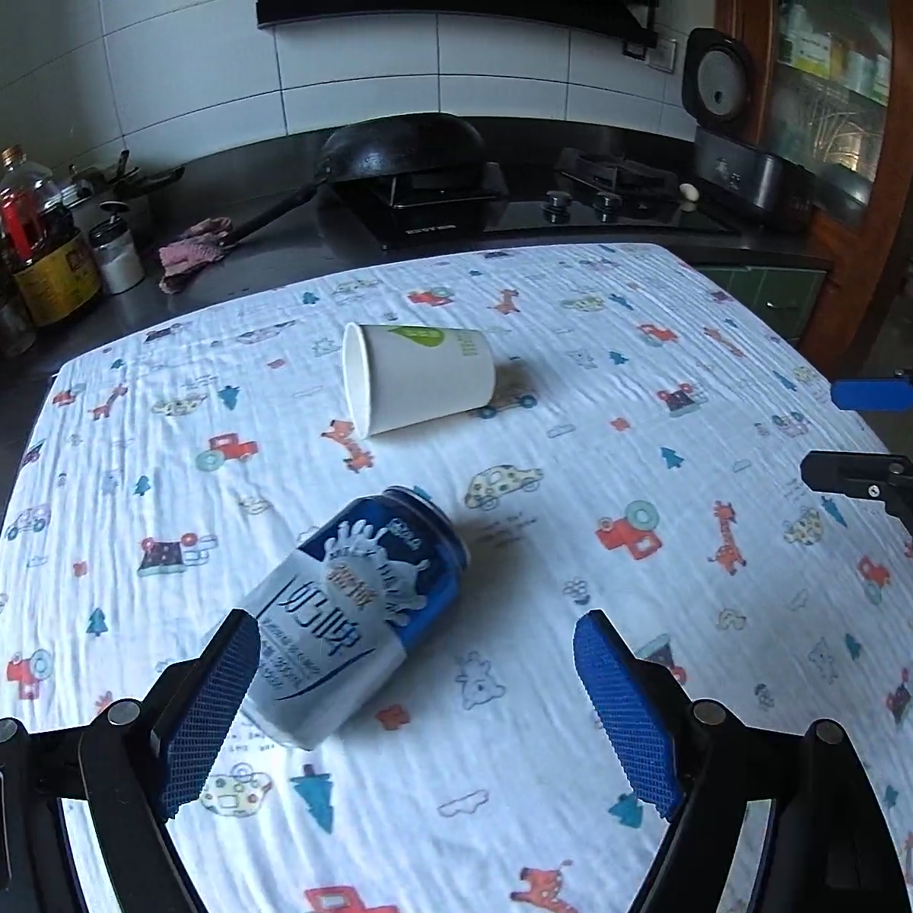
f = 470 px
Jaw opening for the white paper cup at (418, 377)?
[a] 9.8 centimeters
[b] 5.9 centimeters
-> [b]
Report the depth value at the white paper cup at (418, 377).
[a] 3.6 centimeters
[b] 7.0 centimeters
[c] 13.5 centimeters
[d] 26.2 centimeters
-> [d]
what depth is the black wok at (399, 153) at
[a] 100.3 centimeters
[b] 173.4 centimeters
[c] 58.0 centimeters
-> [c]
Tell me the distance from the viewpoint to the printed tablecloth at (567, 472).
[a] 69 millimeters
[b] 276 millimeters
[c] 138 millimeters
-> [b]
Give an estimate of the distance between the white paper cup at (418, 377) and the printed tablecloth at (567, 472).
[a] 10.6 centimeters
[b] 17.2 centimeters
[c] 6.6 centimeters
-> [a]
